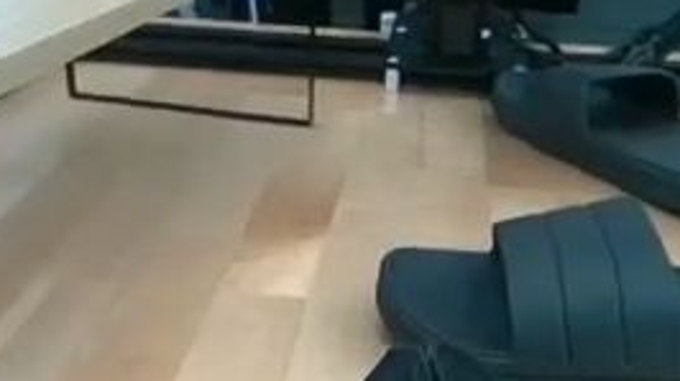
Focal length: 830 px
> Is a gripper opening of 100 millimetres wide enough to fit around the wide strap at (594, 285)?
yes
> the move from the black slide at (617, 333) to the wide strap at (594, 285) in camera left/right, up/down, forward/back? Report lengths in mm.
7 millimetres left, then 19 millimetres up, then 6 millimetres forward
